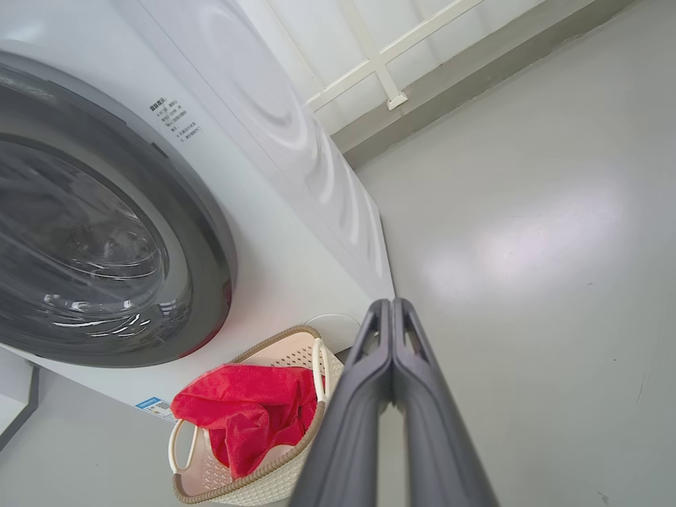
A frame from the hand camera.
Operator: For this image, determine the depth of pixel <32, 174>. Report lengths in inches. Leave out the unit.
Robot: 18
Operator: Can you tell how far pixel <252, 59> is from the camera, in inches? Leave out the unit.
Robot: 23
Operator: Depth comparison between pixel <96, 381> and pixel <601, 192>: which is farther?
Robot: pixel <96, 381>
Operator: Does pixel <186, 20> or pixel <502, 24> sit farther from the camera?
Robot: pixel <502, 24>
